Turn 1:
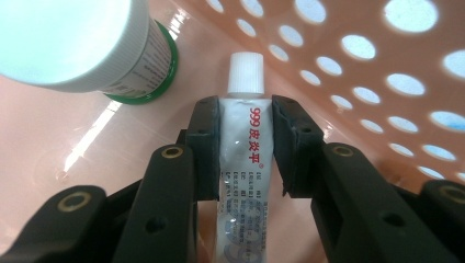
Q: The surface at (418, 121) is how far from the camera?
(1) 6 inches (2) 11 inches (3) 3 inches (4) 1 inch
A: 3
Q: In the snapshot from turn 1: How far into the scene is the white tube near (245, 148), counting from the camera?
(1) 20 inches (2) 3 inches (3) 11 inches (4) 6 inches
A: 2
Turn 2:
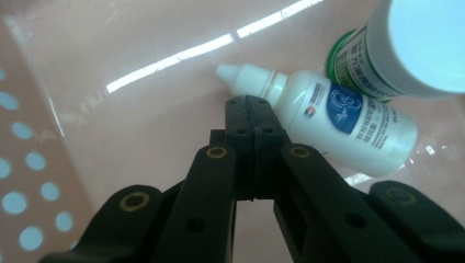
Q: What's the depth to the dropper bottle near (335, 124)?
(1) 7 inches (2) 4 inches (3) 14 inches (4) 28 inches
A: 2
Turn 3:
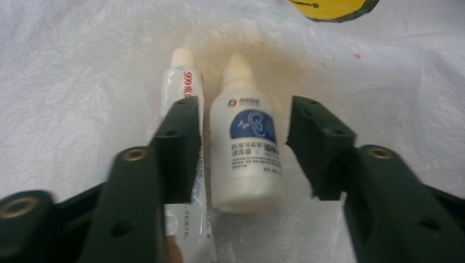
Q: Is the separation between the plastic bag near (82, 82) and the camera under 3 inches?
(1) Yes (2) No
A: 2
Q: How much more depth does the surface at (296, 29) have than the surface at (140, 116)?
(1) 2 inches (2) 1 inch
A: 1
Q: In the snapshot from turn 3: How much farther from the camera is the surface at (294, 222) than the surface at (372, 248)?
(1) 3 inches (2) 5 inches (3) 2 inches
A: 3
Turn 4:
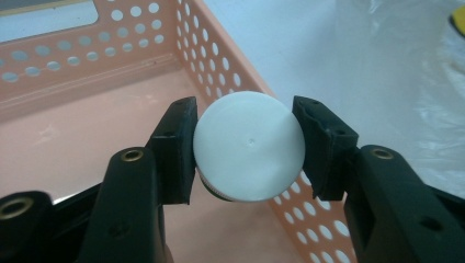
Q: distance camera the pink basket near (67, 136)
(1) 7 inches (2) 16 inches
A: 1
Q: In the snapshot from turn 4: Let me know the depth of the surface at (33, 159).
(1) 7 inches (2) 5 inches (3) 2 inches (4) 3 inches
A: 1
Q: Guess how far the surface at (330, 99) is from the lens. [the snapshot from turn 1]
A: 4 inches
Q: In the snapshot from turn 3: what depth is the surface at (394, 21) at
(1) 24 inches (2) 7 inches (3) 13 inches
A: 2
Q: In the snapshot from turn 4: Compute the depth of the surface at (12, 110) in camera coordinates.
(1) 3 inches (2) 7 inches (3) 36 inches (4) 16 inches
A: 2
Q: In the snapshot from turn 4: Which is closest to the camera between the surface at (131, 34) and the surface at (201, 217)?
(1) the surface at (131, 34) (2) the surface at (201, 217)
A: 2
